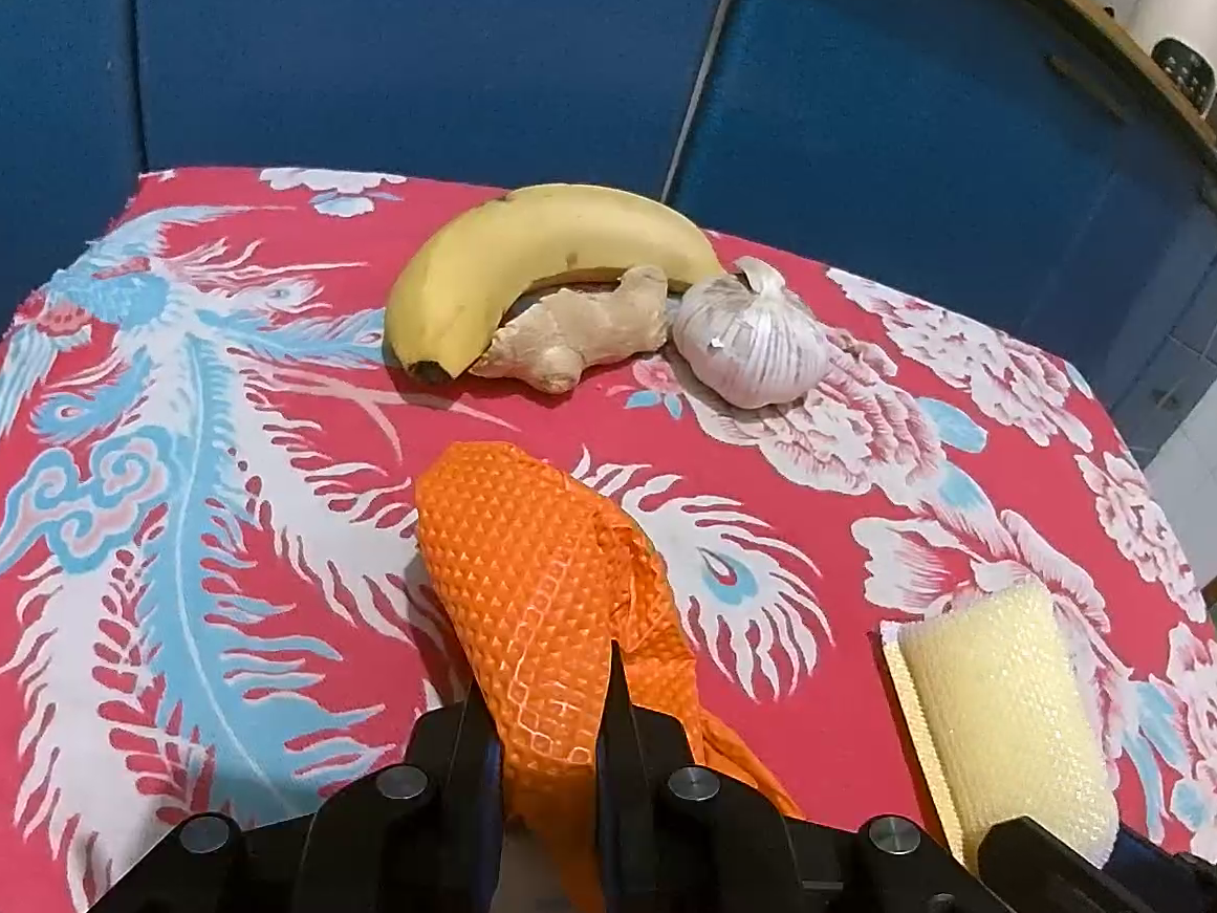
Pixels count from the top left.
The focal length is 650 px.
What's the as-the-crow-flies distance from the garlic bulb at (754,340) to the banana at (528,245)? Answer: 8.0 cm
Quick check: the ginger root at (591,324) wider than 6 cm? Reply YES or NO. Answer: NO
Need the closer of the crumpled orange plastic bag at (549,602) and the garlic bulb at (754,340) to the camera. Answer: The crumpled orange plastic bag
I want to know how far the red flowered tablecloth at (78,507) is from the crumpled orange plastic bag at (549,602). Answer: 13.5 cm
